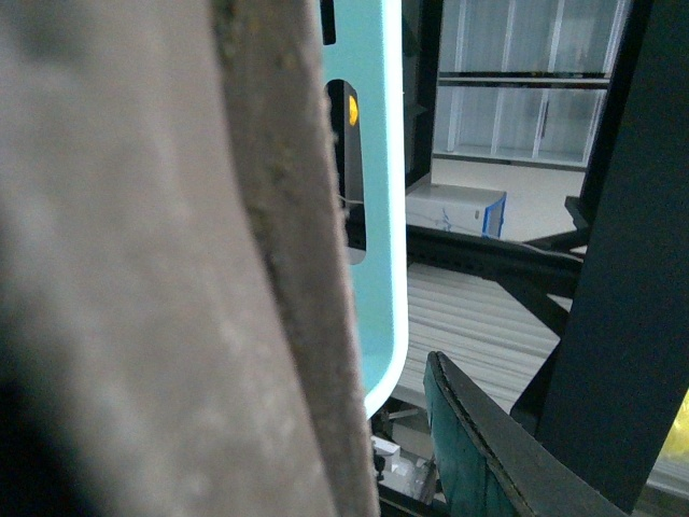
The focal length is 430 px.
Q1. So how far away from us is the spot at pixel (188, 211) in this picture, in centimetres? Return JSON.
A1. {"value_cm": 6.4}

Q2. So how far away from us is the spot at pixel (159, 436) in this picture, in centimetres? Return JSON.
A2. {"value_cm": 5.9}

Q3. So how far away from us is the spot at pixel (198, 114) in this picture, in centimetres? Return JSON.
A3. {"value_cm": 6.5}

